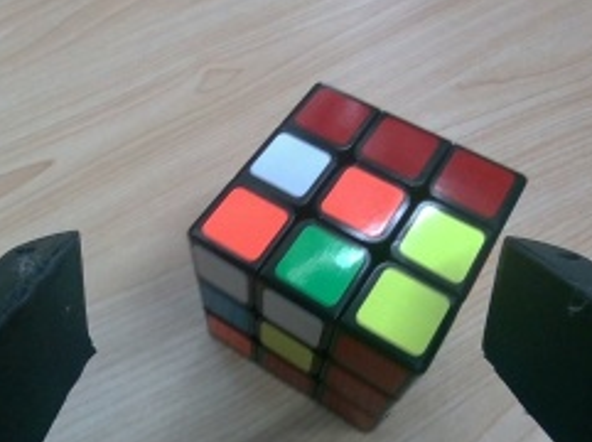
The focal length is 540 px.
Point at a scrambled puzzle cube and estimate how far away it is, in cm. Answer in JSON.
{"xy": [345, 234], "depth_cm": 11.3}
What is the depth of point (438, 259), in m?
0.110
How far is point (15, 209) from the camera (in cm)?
18.8
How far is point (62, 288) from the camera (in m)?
0.088
